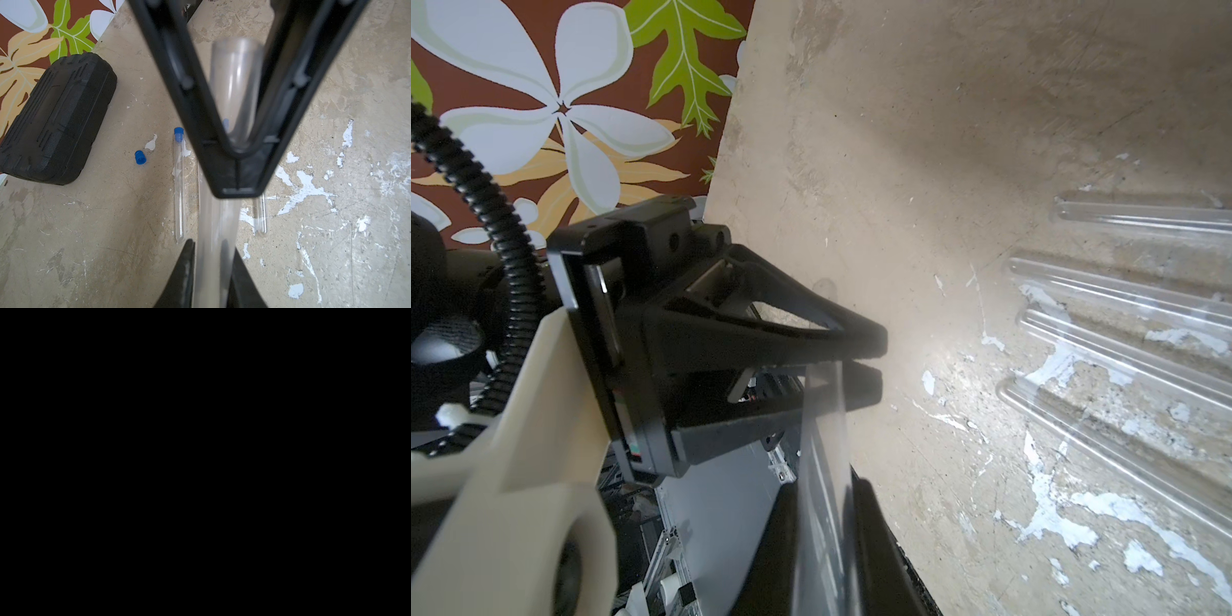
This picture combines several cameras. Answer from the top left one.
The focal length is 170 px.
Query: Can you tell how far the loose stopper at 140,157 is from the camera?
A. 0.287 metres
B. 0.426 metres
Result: A. 0.287 metres
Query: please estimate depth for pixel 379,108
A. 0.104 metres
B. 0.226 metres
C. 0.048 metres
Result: B. 0.226 metres
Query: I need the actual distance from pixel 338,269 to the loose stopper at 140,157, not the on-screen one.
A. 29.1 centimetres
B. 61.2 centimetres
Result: A. 29.1 centimetres
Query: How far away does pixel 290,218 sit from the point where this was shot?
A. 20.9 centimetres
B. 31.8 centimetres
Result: A. 20.9 centimetres
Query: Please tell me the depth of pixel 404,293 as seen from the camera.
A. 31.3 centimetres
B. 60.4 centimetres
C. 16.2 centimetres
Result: C. 16.2 centimetres
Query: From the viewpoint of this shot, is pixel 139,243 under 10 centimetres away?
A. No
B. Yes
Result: A. No
